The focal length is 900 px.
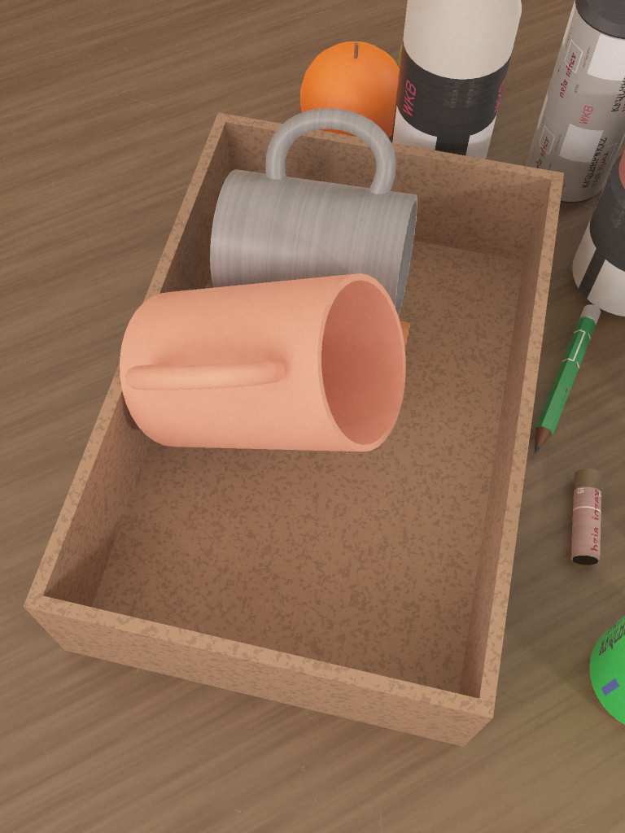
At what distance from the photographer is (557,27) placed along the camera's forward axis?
66.9cm

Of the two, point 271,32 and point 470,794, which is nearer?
point 470,794

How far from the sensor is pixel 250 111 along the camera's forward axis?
2.050 ft

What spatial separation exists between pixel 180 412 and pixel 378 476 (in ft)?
0.41

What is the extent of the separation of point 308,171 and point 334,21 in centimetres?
20.2

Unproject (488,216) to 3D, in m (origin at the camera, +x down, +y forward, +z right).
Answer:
(-0.119, 0.534, 0.105)

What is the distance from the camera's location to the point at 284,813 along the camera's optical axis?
1.349 ft

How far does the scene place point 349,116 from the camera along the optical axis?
43.3cm

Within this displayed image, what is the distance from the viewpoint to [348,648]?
1.457 feet

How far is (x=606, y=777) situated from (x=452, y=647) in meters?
0.09

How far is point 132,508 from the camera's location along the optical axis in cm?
47.9

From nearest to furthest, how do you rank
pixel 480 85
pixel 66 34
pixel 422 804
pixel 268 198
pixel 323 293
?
1. pixel 323 293
2. pixel 422 804
3. pixel 268 198
4. pixel 480 85
5. pixel 66 34

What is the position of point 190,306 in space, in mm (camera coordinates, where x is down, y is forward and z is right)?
(-52, 419, -57)

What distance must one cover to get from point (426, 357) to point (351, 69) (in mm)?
187

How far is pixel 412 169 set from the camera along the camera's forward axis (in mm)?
515

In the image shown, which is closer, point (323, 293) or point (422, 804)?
point (323, 293)

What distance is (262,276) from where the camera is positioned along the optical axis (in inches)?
17.65
